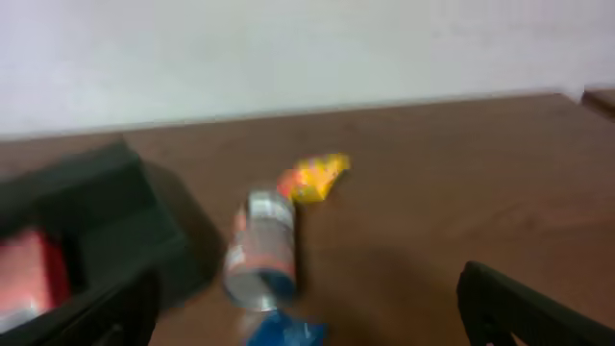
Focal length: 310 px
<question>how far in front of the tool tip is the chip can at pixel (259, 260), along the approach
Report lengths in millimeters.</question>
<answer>136 mm in the pointing direction.</answer>
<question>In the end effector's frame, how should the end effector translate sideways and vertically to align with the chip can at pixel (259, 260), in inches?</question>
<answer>Move 1.5 in left and 4.2 in down.</answer>
